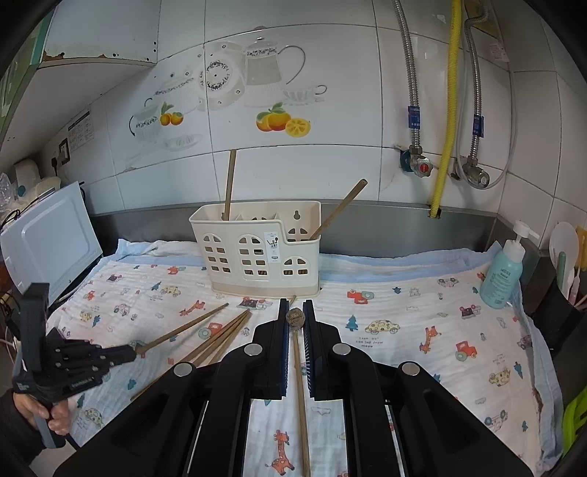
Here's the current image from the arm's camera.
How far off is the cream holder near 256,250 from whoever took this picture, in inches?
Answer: 12.6 in
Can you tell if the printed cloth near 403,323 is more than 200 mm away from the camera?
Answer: yes
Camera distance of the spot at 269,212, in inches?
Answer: 13.9 in
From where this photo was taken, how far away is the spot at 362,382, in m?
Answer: 0.063 m
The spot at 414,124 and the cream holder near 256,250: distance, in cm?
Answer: 33.3 cm
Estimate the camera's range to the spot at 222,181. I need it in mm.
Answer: 443 mm
